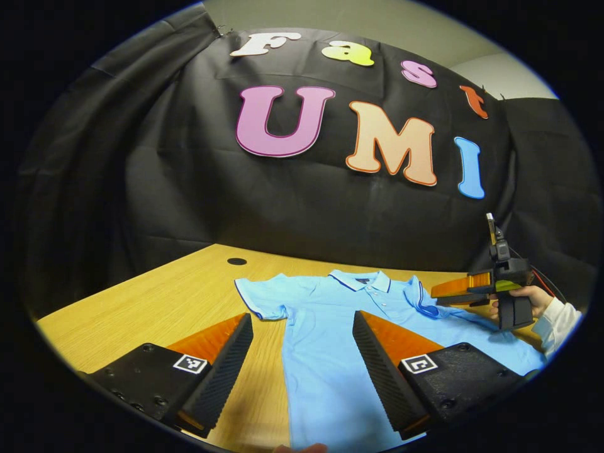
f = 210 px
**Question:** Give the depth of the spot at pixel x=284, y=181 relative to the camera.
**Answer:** 58.8 centimetres

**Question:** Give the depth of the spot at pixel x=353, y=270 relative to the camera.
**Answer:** 58.2 centimetres

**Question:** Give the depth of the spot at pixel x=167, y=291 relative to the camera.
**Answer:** 27.9 centimetres

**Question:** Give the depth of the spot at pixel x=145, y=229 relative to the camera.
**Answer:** 58.6 centimetres

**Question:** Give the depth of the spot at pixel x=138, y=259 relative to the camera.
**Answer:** 59.7 centimetres

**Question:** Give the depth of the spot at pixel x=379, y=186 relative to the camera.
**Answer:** 57.7 centimetres

